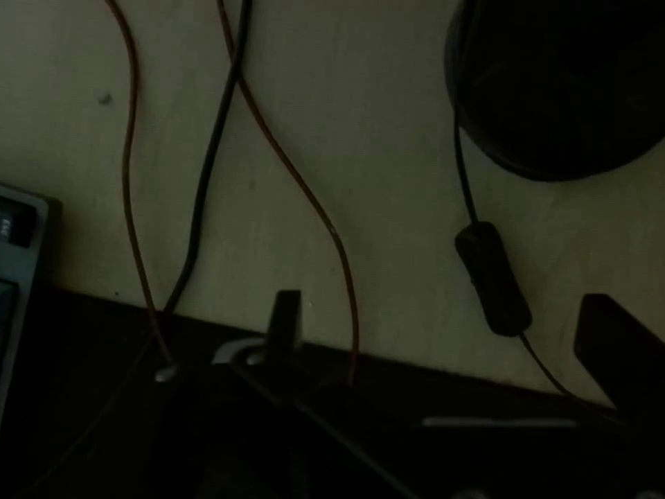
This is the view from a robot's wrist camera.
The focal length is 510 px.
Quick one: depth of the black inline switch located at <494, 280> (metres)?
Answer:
0.244 m, roughly.
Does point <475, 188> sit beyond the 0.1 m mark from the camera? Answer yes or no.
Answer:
Yes.
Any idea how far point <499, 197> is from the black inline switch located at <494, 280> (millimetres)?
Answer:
The distance is about 45 mm.
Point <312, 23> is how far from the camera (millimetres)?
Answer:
Depth: 249 mm.
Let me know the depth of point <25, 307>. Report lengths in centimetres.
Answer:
24.3 cm or so.
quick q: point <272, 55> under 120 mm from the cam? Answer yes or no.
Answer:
No.
